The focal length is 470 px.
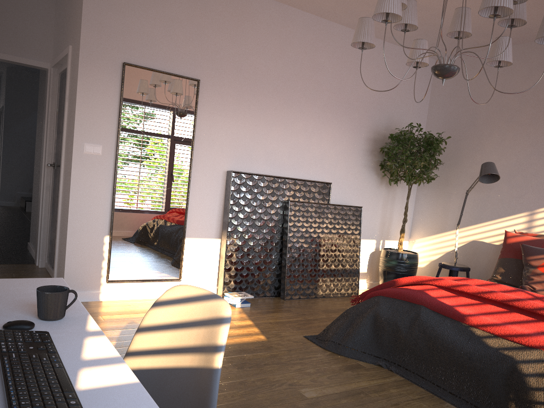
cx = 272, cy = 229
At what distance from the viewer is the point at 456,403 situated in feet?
9.10

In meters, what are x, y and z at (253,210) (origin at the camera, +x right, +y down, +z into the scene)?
(-0.19, -0.19, 4.64)

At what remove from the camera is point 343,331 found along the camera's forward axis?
3.48 m

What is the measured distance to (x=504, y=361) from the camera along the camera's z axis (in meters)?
2.59

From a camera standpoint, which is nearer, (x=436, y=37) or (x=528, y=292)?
(x=528, y=292)

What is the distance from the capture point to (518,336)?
2.64 m

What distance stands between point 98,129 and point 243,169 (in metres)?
1.39

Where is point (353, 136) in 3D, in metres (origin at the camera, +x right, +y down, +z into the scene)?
(0.92, -1.06, 5.33)

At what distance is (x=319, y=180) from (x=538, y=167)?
2226mm

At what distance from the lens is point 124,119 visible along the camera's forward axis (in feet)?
12.9

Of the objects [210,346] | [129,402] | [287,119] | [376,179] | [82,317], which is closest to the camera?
[129,402]

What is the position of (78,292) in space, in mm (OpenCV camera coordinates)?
(-1623, 529, 3943)

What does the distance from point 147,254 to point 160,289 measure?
37 cm

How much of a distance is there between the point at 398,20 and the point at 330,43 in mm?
2498

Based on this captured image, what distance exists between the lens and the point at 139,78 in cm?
395

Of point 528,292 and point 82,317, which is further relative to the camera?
point 528,292

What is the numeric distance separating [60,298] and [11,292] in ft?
1.10

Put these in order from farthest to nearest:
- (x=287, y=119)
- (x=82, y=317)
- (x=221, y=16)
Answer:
(x=287, y=119) > (x=221, y=16) > (x=82, y=317)

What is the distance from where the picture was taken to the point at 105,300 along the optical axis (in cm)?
407

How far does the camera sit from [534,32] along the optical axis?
461 cm

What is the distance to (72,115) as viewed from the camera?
12.6 feet

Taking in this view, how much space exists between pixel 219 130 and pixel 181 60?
694 mm

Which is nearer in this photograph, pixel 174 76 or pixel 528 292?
pixel 528 292
